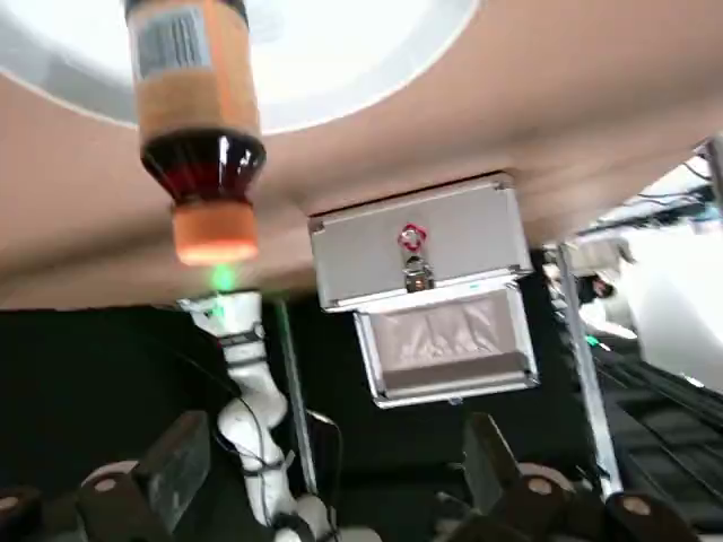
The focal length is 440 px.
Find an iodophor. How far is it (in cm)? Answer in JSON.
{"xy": [199, 125], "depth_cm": 14.7}
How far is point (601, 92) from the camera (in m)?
0.333
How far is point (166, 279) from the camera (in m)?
0.805
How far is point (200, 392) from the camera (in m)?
1.191
